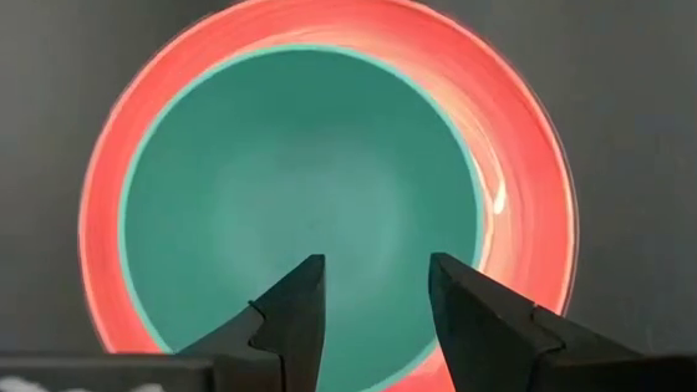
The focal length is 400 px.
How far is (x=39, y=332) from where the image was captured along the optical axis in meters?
0.24

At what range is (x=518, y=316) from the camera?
0.07m

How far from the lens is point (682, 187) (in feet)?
0.83

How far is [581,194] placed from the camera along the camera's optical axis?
9.89 inches

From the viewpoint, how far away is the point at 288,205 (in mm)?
226

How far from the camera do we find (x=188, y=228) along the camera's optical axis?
20.0 centimetres

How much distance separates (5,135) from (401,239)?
10.42 inches

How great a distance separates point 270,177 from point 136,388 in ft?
0.63

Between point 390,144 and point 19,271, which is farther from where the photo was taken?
point 19,271

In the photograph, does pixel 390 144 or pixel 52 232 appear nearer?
pixel 390 144

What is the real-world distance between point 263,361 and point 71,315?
0.25 metres

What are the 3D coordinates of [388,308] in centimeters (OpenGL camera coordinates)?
(2.0, -5.6, -20.0)

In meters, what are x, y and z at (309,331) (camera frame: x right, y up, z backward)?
(-0.008, -0.026, -0.077)

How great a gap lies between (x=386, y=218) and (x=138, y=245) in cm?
12.2

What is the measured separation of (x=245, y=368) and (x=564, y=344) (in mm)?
47

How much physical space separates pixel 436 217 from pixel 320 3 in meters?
0.15

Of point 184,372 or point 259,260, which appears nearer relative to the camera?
point 184,372

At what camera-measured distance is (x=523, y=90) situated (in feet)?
0.77

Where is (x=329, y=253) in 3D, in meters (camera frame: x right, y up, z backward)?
(-0.011, -0.032, -0.224)

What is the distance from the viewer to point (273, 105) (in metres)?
0.21

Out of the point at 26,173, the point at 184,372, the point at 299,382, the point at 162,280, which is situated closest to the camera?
the point at 184,372

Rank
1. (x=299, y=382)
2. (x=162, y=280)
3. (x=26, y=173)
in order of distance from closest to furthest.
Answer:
(x=299, y=382)
(x=162, y=280)
(x=26, y=173)

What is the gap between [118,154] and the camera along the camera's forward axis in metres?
0.23
